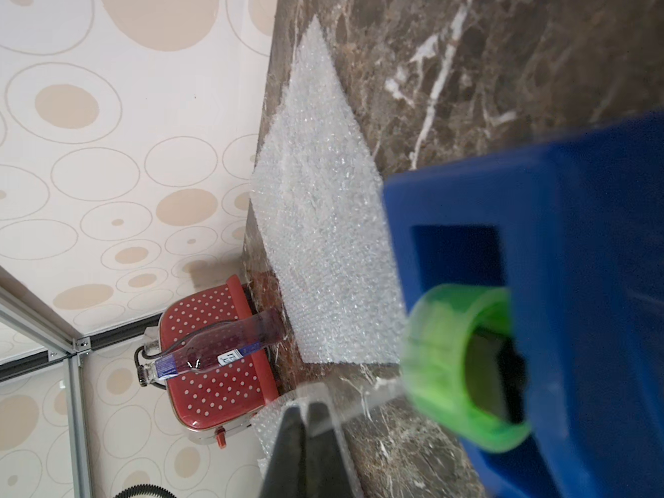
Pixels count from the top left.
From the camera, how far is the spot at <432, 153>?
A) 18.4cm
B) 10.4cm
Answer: A) 18.4cm
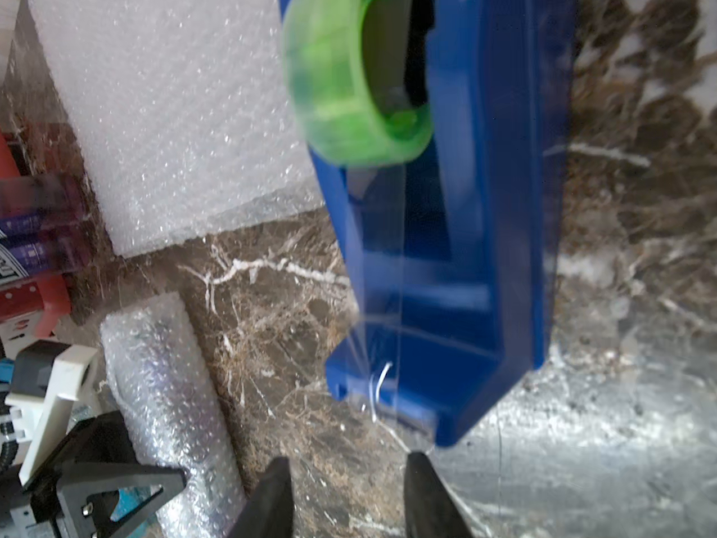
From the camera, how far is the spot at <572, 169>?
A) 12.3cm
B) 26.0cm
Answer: A) 12.3cm
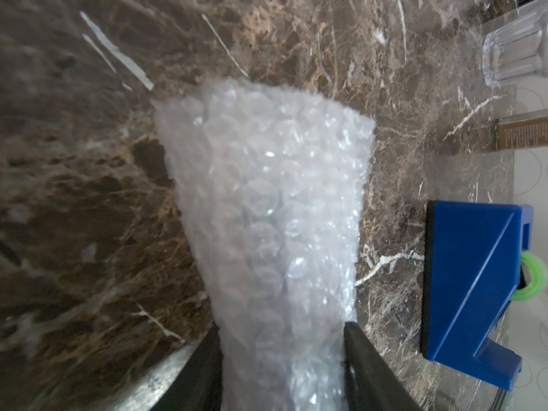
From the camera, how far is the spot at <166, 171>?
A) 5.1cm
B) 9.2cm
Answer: B) 9.2cm
